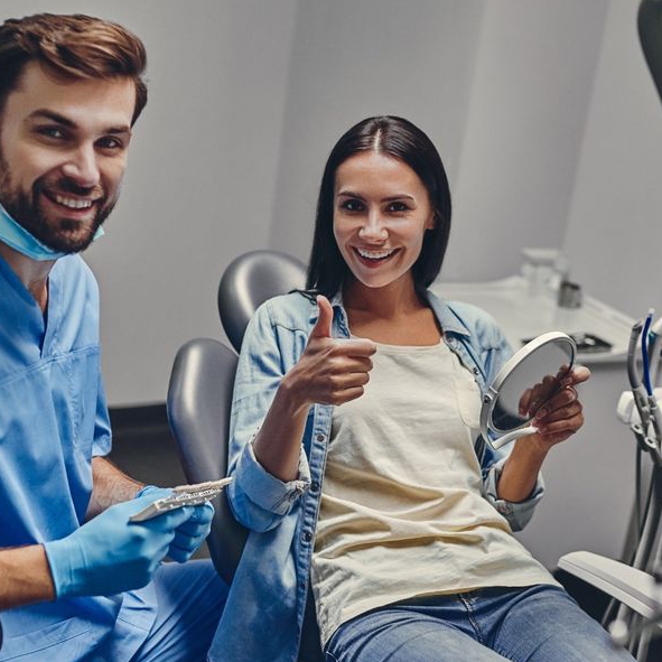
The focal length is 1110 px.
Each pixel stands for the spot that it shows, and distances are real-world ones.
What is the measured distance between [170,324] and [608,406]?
1375 millimetres

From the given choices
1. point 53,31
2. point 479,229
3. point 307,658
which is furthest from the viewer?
point 479,229

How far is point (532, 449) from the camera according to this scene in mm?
1773

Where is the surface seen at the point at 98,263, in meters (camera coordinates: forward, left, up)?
(3.16, 0.66, 0.19)

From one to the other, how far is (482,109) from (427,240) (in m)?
1.14

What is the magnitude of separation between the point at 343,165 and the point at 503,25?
1273 mm

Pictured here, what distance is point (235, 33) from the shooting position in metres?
3.20

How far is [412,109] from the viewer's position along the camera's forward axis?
9.97 feet

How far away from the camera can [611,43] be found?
319 centimetres

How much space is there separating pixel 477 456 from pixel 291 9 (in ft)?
6.20

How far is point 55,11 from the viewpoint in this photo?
9.30 feet

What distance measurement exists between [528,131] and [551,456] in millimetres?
971

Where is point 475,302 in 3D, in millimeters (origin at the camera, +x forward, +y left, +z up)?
(2938, -382, 74)

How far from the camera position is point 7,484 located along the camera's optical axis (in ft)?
4.52

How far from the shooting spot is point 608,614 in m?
2.12

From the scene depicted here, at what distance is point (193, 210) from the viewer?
10.8 feet

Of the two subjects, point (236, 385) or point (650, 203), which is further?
point (650, 203)

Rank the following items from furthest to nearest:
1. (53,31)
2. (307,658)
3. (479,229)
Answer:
(479,229), (307,658), (53,31)

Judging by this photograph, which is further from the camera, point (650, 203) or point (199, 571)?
point (650, 203)

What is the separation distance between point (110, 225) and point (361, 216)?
1.51 meters

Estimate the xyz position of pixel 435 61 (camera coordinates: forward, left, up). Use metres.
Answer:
(2.96, -0.28, 0.72)

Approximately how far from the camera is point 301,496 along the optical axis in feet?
5.45

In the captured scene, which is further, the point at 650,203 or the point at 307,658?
the point at 650,203
